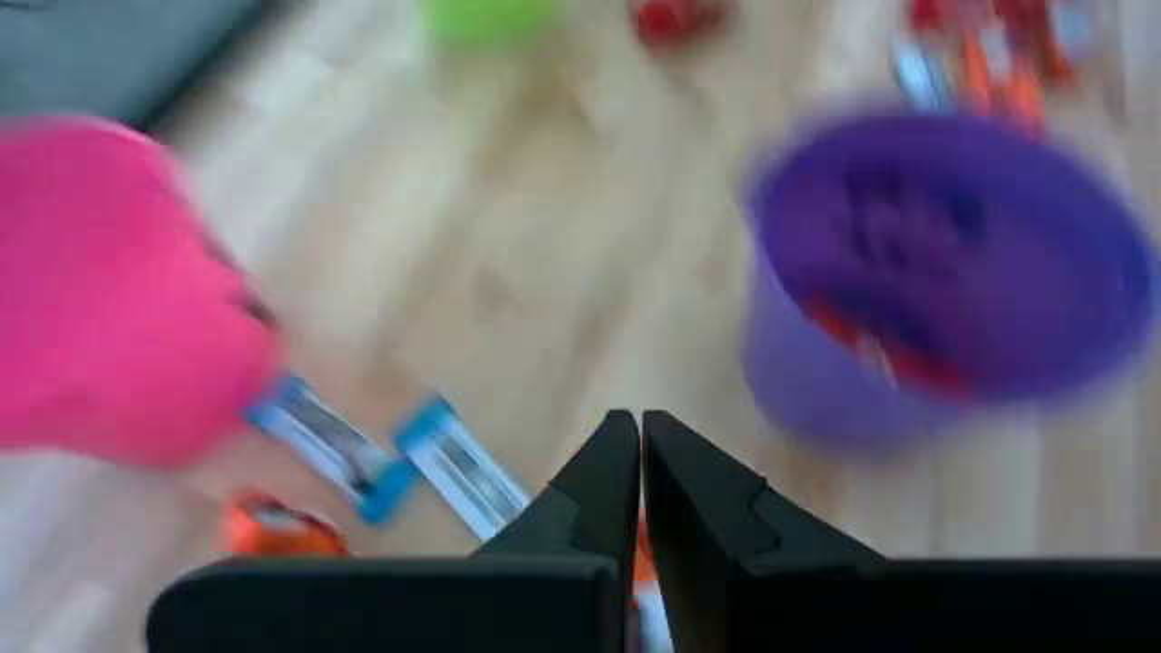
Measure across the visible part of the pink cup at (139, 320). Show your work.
Physical size ≈ 15.2 cm
Edges: (139, 135), (139, 463)
Apparent size = 463 - 135 = 328 px
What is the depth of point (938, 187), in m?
0.277
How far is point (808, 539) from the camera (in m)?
0.062
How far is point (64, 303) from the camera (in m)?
0.308
